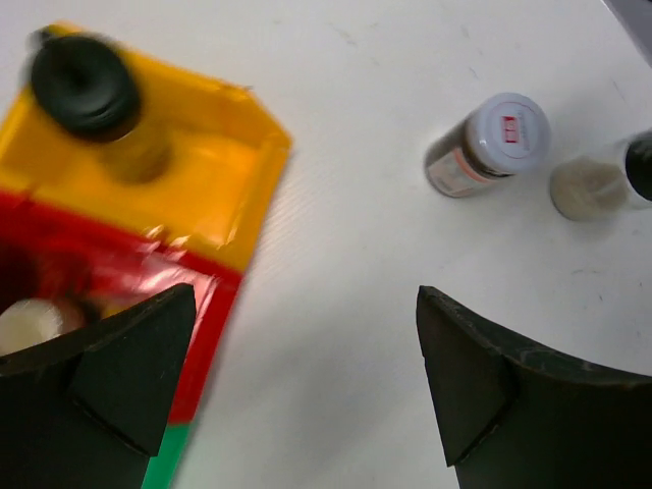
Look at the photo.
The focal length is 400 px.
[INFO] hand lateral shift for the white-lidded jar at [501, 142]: Right 14.1cm
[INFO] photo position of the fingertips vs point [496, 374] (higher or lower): Higher
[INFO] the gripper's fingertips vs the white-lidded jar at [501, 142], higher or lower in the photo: Lower
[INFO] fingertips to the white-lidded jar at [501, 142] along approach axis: 16.8cm
